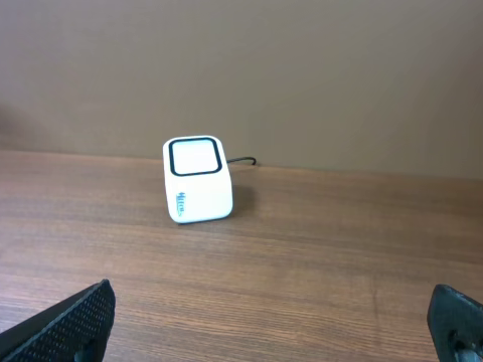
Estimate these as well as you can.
Q: Along the approach direction, how far must the gripper still advance to reach the white scanner at (197, 174)?
A. 347 millimeters
B. 125 millimeters
C. 209 millimeters
A: A.
